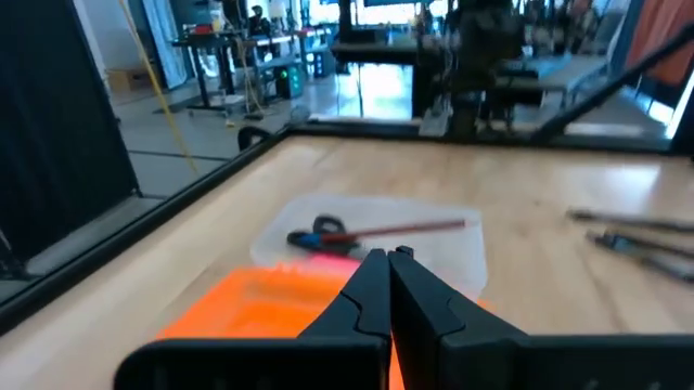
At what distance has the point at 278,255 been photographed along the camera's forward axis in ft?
1.195

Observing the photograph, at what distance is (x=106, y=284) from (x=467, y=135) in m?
0.614

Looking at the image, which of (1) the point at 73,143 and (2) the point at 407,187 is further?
(1) the point at 73,143

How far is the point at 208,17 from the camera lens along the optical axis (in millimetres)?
3461

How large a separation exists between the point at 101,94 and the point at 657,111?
404.4 cm

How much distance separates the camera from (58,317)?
32.5cm

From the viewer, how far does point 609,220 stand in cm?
42.9

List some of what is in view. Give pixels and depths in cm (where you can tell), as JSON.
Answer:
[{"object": "clear supply box", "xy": [369, 241]}, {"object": "scissors", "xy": [316, 234], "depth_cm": 38.4}]

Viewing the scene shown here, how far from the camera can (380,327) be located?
0.202 feet

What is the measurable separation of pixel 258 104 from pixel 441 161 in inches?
132.60

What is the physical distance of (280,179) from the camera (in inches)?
22.40

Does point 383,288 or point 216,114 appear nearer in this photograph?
point 383,288

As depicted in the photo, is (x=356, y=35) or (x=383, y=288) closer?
(x=383, y=288)

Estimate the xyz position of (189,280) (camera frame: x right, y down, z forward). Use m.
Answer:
(-0.166, 0.084, 0.361)

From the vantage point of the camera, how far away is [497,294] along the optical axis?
1.064 ft

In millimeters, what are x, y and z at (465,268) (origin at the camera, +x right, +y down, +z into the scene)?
(116, 69, 350)

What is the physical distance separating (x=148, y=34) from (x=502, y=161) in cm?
410.0

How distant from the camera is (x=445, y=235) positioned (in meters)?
0.397
